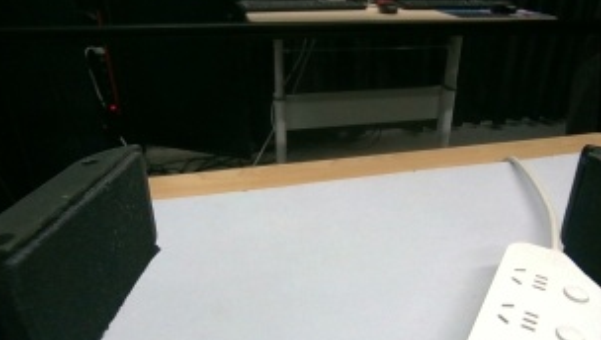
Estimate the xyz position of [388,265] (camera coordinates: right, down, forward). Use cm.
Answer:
(7.5, 8.1, 35.7)

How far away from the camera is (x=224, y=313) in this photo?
0.31 meters

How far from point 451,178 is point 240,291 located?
0.967 feet

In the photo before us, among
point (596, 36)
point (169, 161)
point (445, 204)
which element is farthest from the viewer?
point (169, 161)

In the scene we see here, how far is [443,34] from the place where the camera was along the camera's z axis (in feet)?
4.16

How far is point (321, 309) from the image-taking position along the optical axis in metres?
0.31

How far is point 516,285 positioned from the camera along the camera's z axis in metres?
0.28

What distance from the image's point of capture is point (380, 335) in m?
0.29

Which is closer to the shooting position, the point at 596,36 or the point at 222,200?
the point at 222,200

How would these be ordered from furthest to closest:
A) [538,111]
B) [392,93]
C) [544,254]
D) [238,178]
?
1. [538,111]
2. [392,93]
3. [238,178]
4. [544,254]

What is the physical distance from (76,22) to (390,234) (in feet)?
4.42

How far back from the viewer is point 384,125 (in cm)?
224.8

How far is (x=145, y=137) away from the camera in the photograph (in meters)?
2.15

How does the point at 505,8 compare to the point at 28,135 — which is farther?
the point at 505,8

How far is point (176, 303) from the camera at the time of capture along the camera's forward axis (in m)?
0.32

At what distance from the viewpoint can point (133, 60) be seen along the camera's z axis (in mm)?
2001

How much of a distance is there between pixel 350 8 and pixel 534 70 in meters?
1.36

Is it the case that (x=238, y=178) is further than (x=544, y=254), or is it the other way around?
(x=238, y=178)

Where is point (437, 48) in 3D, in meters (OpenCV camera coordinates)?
(0.713, -0.629, 2.194)

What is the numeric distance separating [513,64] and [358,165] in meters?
2.12

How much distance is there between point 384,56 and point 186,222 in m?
1.96

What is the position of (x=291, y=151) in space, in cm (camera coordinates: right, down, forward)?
(-3.9, -8.8, 205.6)

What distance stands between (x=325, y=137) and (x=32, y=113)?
1.26 metres
